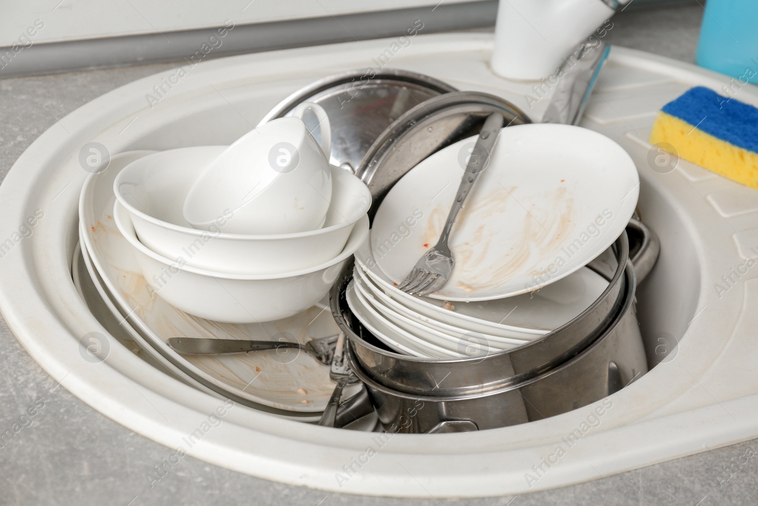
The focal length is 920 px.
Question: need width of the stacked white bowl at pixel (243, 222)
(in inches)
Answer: about 7.2 inches

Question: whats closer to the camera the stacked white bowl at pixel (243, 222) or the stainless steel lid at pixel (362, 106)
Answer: the stacked white bowl

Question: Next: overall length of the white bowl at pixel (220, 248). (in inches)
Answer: about 6.5 inches

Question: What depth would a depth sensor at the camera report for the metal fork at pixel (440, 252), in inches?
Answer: about 29.2 inches

